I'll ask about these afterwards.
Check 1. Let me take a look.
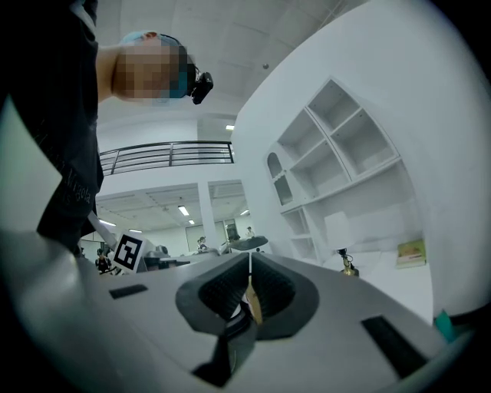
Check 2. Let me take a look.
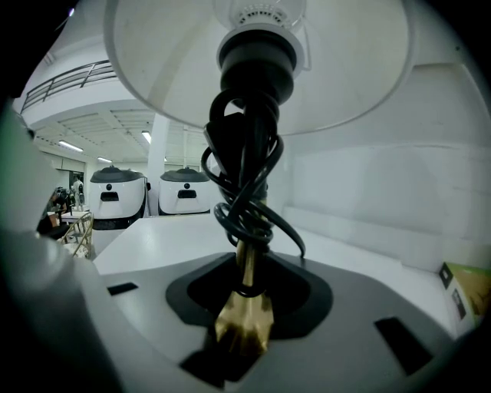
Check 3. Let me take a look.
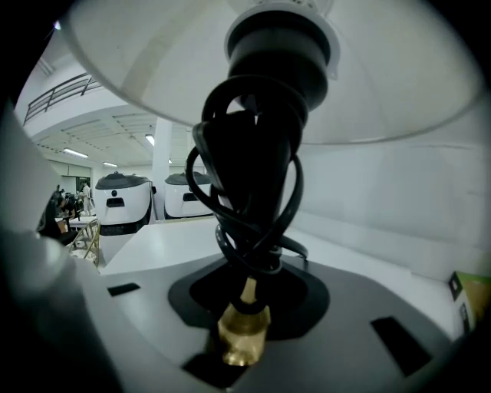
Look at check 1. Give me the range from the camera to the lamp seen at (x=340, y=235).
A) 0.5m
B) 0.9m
A) 0.5m
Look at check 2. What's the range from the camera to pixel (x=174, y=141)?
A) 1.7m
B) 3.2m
B) 3.2m
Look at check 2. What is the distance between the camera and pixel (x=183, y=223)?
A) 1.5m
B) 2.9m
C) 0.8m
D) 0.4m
D) 0.4m
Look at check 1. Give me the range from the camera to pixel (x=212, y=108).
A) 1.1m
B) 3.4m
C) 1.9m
B) 3.4m
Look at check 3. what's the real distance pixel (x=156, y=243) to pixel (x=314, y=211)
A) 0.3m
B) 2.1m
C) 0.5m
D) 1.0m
C) 0.5m
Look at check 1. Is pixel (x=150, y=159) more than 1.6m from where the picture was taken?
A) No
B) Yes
B) Yes
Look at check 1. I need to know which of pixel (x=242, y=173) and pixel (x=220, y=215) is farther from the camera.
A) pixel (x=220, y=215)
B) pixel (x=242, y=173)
A) pixel (x=220, y=215)
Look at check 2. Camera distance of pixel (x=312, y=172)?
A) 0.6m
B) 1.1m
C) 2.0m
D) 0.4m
D) 0.4m
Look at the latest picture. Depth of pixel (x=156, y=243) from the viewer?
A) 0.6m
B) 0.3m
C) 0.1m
B) 0.3m
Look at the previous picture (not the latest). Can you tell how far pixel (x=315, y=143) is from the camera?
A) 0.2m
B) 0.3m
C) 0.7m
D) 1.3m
B) 0.3m
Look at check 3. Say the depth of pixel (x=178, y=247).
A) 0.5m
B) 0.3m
B) 0.3m
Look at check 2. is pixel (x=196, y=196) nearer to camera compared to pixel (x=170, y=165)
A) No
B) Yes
B) Yes
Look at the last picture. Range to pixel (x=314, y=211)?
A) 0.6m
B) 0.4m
B) 0.4m
